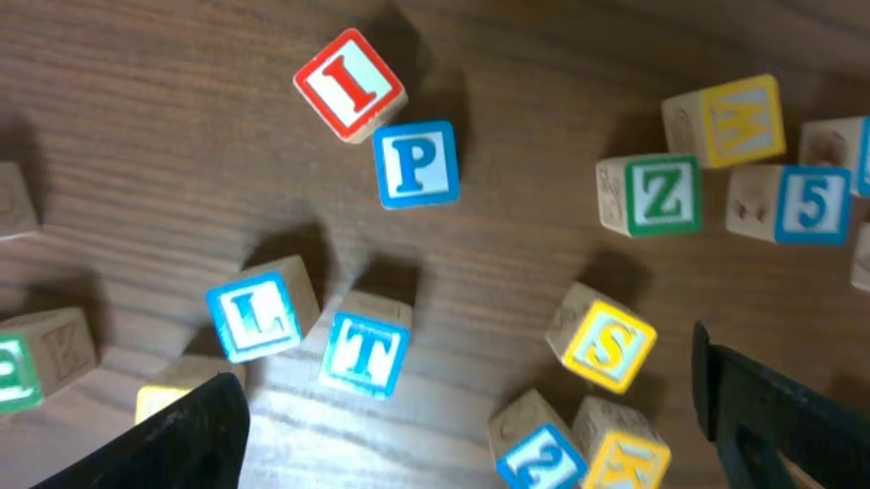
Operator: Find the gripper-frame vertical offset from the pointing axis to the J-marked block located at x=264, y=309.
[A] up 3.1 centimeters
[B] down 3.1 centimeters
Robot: B
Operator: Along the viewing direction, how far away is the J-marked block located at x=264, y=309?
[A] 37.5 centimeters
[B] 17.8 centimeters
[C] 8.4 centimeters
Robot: B
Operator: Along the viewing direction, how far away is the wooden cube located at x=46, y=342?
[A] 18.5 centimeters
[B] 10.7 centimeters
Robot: A
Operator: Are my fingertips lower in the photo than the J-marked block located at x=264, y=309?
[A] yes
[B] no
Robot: A
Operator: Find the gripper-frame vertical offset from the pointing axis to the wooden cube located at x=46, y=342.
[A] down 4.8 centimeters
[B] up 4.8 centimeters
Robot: A
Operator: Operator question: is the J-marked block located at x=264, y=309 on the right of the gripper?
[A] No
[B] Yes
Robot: A
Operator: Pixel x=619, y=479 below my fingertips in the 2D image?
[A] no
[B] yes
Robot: B
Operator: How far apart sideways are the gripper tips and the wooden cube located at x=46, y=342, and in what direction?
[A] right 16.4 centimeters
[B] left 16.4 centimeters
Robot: B
